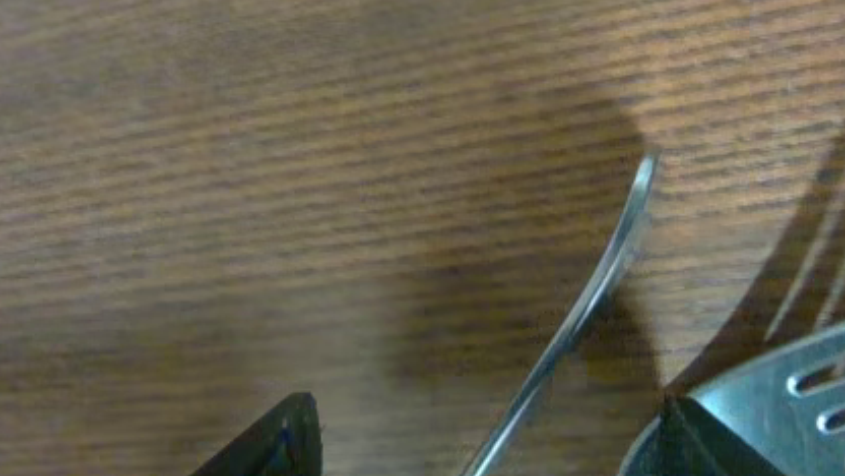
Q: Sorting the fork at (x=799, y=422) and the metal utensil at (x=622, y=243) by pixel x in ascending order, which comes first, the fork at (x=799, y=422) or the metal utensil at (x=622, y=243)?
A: the metal utensil
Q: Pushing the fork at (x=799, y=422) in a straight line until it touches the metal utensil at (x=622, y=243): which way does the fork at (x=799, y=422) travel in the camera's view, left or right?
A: left
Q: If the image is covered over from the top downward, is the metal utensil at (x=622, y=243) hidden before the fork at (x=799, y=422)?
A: yes
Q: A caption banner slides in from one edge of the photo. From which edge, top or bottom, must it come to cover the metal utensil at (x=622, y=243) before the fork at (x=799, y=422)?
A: top
